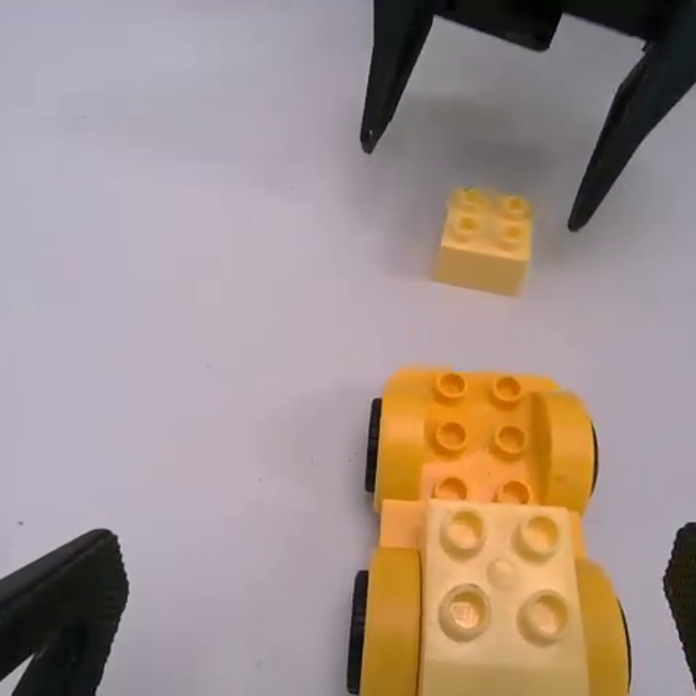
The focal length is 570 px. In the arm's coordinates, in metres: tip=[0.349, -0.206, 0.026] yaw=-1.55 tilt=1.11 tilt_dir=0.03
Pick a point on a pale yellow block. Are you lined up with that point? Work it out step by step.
Pale yellow block: at (502, 660)
Going straight down, the gripper lands at: (399, 607)
Error right in the picture ~ 0.021 m
Error up in the picture ~ -0.010 m
Picture right, in the arm's axes = (cos(yaw), sin(yaw)) = (cos(-1.55), sin(-1.55)) = (0.021, -1.000)
Picture up, in the arm's axes = (-sin(yaw), cos(yaw)) = (1.000, 0.021)
Move = error right * picture right + error up * picture up = 0.021 * (0.021, -1.000) + (-0.010) * (1.000, 0.021) = (-0.010, -0.021) m
Target = tip + move = (0.349, -0.206) + (-0.010, -0.021) = (0.339, -0.227) m
Length of the move = sqrt((-0.010)**2 + (-0.021)**2) = 0.023 m
Lined up (within 0.02 m)? 0.023 >= 0.02, so no
